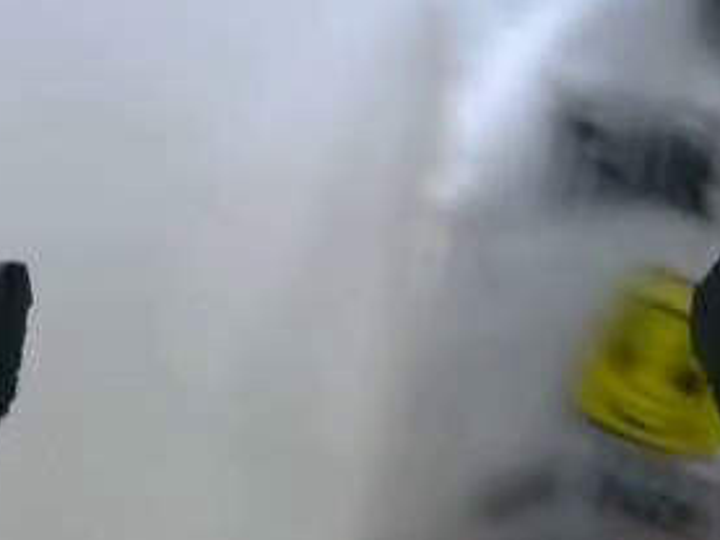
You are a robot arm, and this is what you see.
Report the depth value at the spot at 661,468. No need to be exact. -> 19 in.
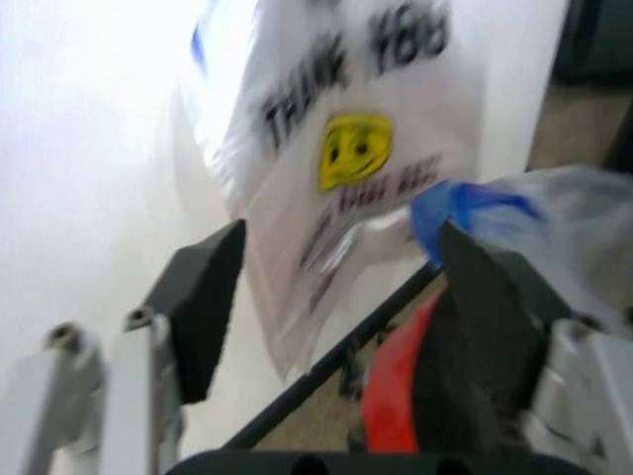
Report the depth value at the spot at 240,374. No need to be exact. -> 19 in.
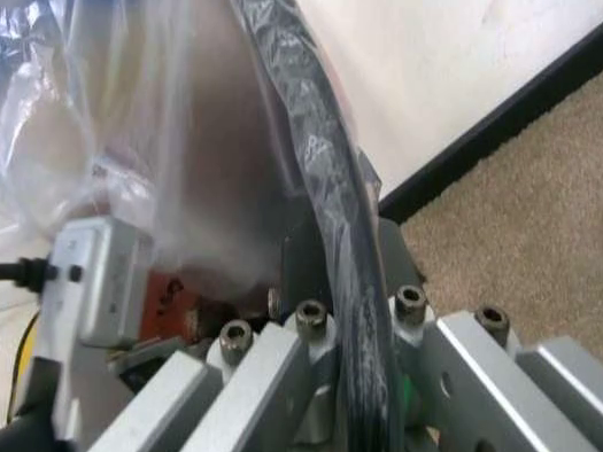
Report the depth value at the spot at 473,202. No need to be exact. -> 20 in.
